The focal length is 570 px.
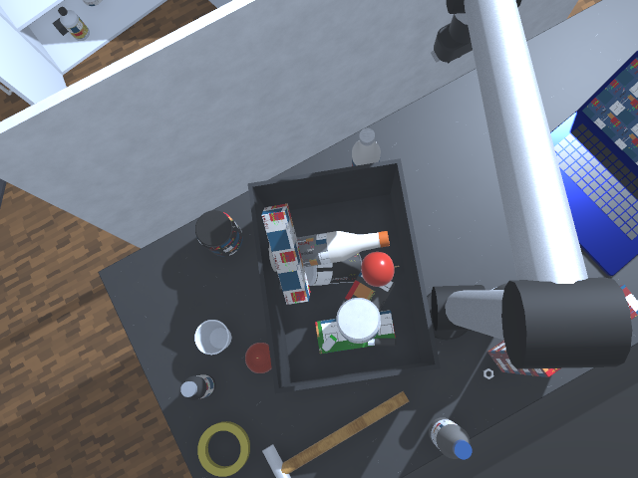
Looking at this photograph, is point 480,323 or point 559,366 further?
point 480,323

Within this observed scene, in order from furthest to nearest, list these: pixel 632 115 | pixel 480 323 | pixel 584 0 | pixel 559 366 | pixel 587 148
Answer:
pixel 584 0
pixel 587 148
pixel 632 115
pixel 480 323
pixel 559 366

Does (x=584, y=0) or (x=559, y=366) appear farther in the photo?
(x=584, y=0)

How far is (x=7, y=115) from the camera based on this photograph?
2.238 m

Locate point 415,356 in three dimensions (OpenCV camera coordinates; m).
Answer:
(0.208, 0.254, 1.238)

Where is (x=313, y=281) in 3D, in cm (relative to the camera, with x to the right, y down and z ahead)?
(-1.1, 8.6, 115.8)

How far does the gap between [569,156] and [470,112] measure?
9.67 inches

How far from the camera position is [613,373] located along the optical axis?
162.6 centimetres

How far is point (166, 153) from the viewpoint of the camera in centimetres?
135.9

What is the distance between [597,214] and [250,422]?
0.888 m

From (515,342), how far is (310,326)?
0.753 meters

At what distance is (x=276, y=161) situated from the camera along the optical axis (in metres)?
1.755

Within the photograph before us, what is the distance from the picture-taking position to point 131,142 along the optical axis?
1234 millimetres

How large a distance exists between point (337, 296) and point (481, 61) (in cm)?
68.6

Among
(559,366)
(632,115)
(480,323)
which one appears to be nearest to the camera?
(559,366)

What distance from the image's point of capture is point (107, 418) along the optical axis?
1.982 metres

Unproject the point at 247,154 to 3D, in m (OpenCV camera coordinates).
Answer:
(-0.200, -0.236, 1.599)

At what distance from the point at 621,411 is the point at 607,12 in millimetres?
939

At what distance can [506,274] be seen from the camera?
1.263 meters

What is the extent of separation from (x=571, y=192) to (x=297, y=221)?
0.619 m

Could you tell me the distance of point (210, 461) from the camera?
3.969ft

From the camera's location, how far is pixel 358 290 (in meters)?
1.146

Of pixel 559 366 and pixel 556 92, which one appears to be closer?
pixel 559 366
